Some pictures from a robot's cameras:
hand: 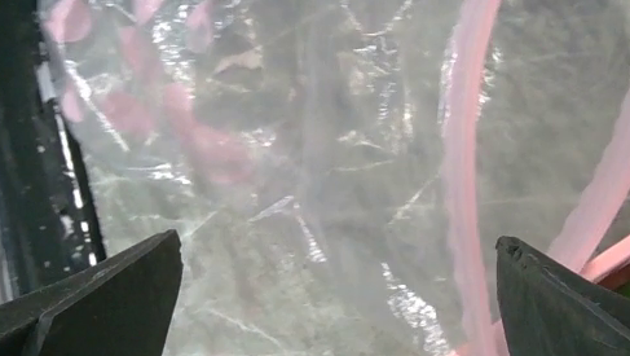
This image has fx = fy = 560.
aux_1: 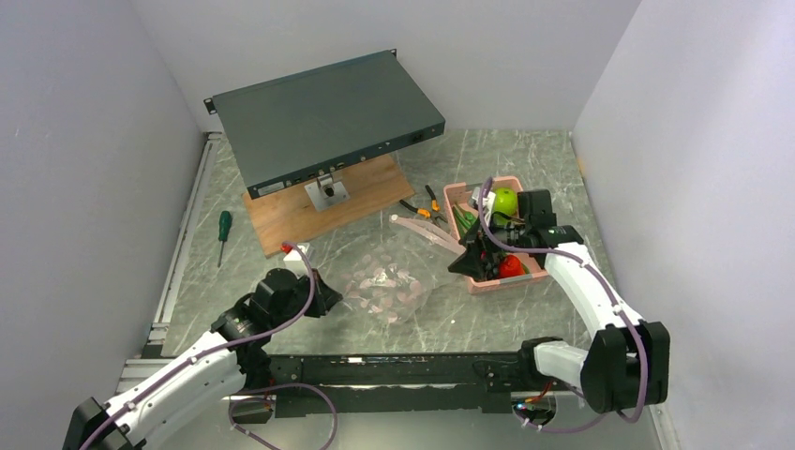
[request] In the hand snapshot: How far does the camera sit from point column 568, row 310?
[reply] 9 cm.
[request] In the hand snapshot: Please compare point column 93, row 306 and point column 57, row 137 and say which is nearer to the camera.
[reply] Point column 93, row 306.
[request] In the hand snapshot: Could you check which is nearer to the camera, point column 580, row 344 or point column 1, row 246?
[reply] Point column 580, row 344.
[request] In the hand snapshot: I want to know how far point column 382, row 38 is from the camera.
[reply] 31 cm.
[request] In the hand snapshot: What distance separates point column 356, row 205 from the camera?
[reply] 30 cm.
